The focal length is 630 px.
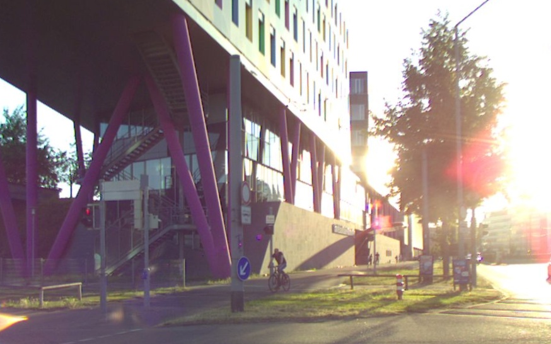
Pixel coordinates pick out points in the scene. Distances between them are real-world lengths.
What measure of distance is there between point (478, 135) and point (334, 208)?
37437 millimetres

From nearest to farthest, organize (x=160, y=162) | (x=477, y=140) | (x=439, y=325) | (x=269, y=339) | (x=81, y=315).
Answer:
(x=269, y=339), (x=439, y=325), (x=81, y=315), (x=477, y=140), (x=160, y=162)

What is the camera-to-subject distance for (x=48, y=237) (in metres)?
45.1

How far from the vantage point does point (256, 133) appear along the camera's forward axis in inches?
1841

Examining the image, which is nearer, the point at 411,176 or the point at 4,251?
the point at 411,176

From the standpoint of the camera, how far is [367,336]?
34.0 feet

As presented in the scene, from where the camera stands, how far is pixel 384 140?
112ft

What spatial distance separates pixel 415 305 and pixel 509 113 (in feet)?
63.7

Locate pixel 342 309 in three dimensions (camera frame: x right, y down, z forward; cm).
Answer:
(156, 318, 1504)

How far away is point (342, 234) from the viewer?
69.1m

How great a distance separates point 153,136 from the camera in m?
37.8

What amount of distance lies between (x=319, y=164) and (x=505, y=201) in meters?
28.5

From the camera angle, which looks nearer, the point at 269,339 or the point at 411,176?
the point at 269,339

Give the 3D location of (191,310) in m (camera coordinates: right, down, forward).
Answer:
(-2.29, 3.69, 16.98)

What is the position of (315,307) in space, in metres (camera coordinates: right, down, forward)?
(0.97, 3.26, 15.58)

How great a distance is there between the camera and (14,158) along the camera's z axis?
58.2m

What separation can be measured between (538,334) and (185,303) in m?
11.9

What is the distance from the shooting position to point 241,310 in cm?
1543

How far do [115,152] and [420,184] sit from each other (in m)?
17.7

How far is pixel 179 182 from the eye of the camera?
119 feet

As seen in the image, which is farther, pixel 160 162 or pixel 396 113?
pixel 160 162

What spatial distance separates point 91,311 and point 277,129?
35.9 metres

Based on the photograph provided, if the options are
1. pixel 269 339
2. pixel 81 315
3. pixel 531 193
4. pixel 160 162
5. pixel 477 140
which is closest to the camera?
pixel 269 339
